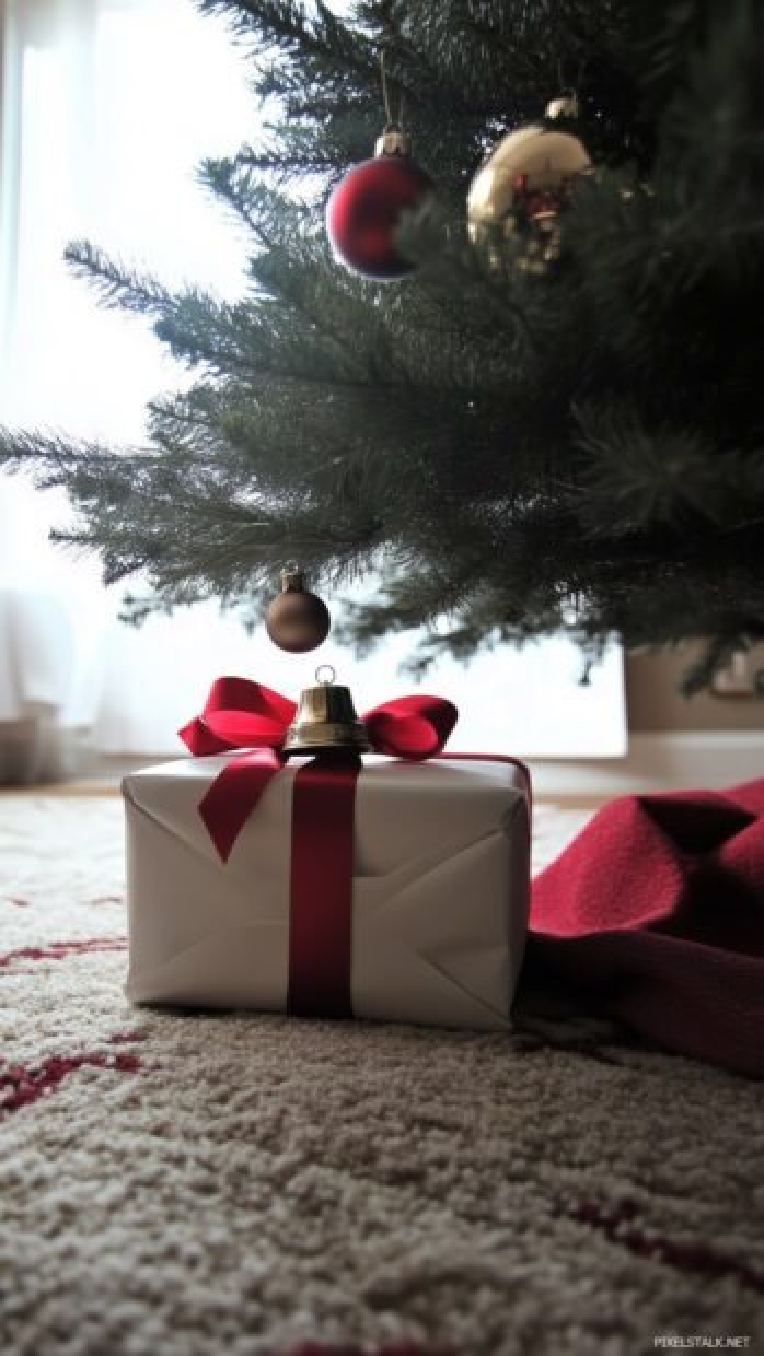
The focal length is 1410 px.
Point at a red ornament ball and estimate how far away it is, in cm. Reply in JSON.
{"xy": [375, 213], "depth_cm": 70.6}
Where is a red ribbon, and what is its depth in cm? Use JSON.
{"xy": [311, 819], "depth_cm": 85.2}
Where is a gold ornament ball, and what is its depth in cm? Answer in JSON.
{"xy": [528, 180], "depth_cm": 69.4}
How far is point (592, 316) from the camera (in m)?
0.684
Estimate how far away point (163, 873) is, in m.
0.877
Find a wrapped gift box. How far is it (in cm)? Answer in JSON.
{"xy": [399, 891], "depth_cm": 84.9}
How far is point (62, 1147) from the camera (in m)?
0.718
